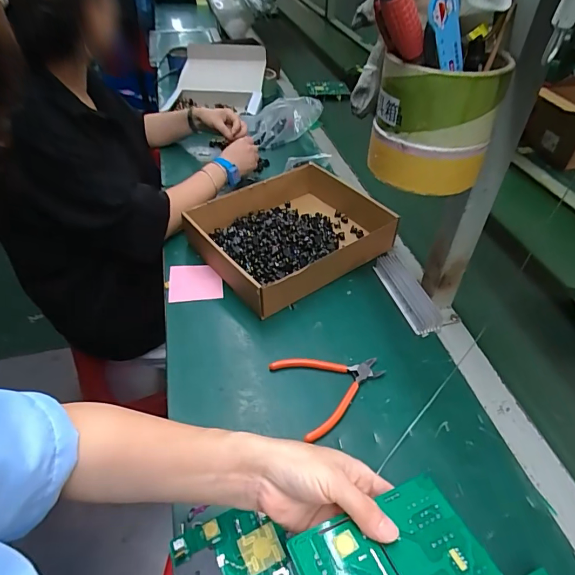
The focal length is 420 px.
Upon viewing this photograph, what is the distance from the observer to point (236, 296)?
676 mm

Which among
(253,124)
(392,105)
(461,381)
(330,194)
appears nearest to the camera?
(392,105)

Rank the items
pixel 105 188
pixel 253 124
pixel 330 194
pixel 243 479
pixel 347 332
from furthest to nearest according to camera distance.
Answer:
pixel 253 124 > pixel 330 194 > pixel 105 188 > pixel 347 332 > pixel 243 479

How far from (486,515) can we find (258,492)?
29.7 cm

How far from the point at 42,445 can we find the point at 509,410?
0.52 m

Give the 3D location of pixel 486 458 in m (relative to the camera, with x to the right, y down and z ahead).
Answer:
(0.233, 0.201, 0.486)

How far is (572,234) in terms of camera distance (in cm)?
85.3

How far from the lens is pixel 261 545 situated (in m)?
0.33

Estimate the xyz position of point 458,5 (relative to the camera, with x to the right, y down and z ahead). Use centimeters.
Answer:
(14.8, -24.4, 35.6)

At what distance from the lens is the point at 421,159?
1.372ft

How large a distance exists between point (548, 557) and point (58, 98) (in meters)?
0.88

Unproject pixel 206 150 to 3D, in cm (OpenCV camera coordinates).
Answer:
(-19.8, -33.3, 101.7)

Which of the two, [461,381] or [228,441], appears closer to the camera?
[228,441]

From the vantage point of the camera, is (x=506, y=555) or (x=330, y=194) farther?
(x=330, y=194)

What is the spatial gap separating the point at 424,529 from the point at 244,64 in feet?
4.13

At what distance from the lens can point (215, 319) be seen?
2.095ft

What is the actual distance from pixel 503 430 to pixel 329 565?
1.173 ft

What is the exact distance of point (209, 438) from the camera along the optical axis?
0.31m

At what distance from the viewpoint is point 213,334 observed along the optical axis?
61.5 centimetres

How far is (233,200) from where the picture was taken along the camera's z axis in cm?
76.4

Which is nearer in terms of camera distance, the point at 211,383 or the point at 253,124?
the point at 211,383

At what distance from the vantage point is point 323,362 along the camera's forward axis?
0.57 m

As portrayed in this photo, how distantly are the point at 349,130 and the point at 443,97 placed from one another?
2.865 feet
